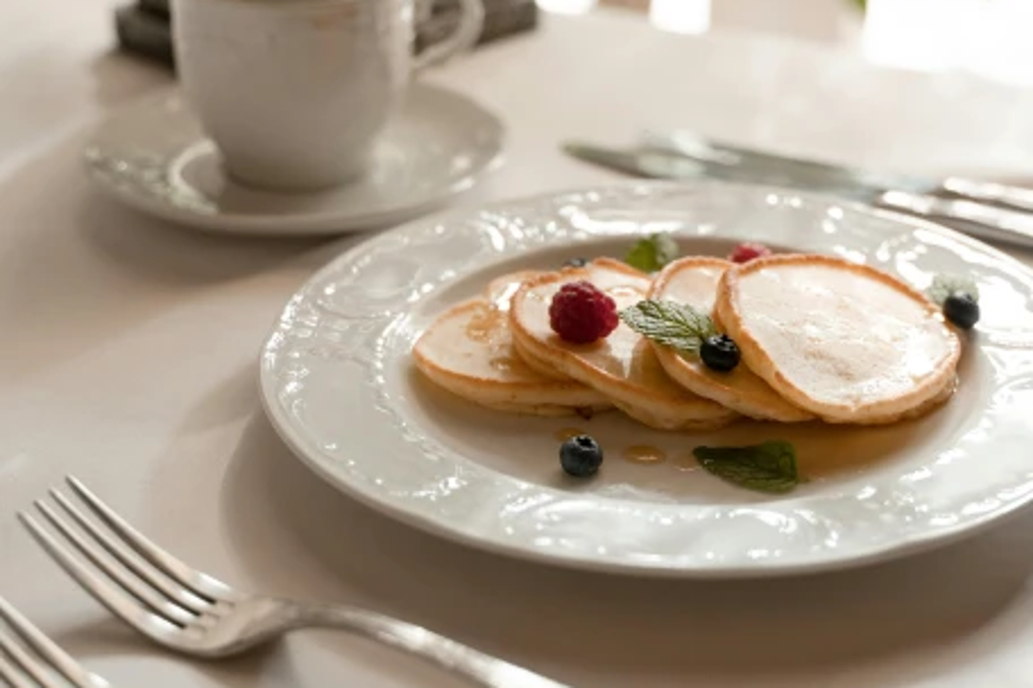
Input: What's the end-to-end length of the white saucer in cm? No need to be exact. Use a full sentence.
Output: The true length of the white saucer, not its pixel size, is 15 centimeters.
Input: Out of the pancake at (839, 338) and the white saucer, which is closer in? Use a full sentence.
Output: Weighing the pancake at (839, 338) against the white saucer for camera distance, the nearer is the pancake.
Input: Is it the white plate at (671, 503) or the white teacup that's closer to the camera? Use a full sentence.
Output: The nearer to the camera, of the white plate at (671, 503) and the white teacup, is the white plate.
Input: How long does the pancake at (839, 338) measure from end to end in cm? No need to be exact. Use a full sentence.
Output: In real life, the pancake at (839, 338) is about 8 centimeters long.
